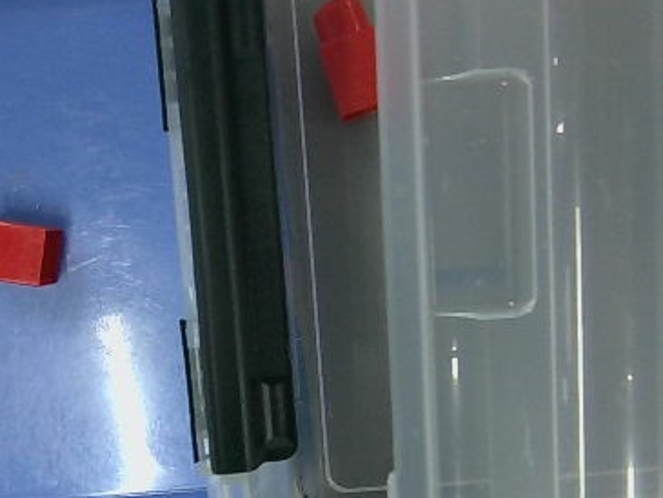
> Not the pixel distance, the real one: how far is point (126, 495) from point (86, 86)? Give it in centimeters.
22.7 centimeters.
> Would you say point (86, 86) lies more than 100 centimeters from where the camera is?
Nope.
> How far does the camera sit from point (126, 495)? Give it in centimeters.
46.0 centimeters.
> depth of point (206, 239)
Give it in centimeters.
29.0 centimeters.
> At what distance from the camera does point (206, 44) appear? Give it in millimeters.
288 millimeters.
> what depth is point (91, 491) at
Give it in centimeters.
46.0 centimeters.
